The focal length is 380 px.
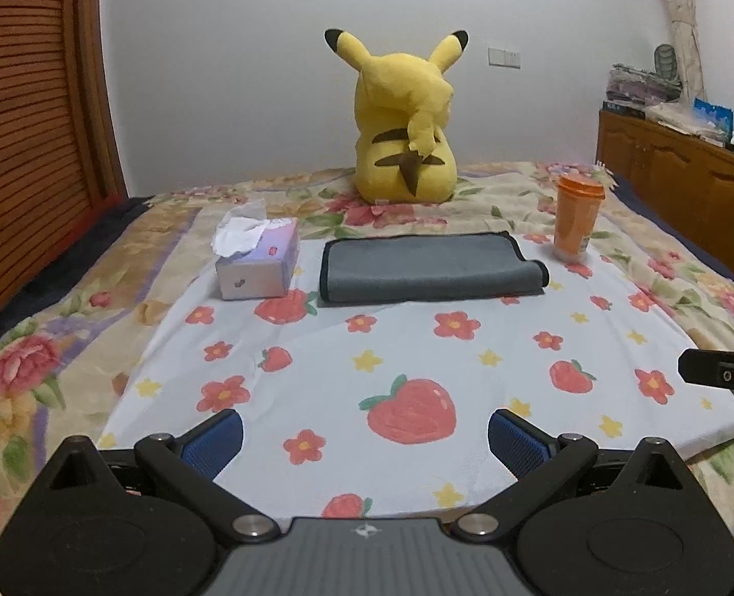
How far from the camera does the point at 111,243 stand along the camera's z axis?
65.7cm

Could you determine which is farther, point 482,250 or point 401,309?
point 482,250

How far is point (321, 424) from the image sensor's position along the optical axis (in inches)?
11.95

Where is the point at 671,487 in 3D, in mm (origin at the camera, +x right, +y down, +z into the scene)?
(75, 44, 62)

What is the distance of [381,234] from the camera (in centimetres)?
69.7

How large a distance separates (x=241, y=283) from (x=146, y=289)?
0.205 m

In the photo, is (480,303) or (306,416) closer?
(306,416)

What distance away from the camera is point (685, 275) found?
1.808 ft

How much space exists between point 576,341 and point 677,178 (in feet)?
4.672

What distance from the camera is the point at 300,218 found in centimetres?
77.9

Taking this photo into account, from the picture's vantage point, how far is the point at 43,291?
18.85 inches

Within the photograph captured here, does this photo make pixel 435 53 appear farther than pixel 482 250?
Yes

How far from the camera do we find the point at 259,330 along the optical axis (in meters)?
0.422

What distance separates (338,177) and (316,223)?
1.060 feet

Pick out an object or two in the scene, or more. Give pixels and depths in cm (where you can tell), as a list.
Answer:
- tissue box (257, 265): 45.9 cm
- wooden cabinet (698, 175)
- orange cup (578, 216): 50.7 cm
- slatted wooden panel (21, 124)
- grey towel (429, 267): 50.5 cm
- yellow Pikachu plush (403, 134): 76.4 cm

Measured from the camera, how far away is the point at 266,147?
1.680m

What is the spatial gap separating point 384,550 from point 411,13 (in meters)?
1.900

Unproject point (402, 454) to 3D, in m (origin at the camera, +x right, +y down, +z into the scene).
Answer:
(0.027, 0.120, 0.276)
